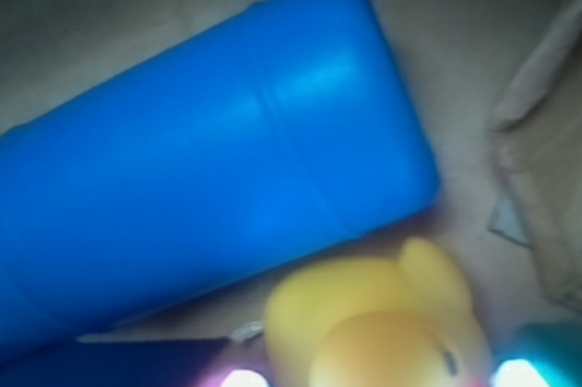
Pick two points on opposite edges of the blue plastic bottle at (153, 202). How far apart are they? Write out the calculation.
True size ≈ 3.1 cm
Opposite edges: (105, 83), (191, 295)
Size in pixels = √((191 − 105)² + (295 − 83)²) = 229 px
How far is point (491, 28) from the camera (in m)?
0.080
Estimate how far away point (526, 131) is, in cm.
7.5
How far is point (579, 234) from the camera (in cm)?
7.5
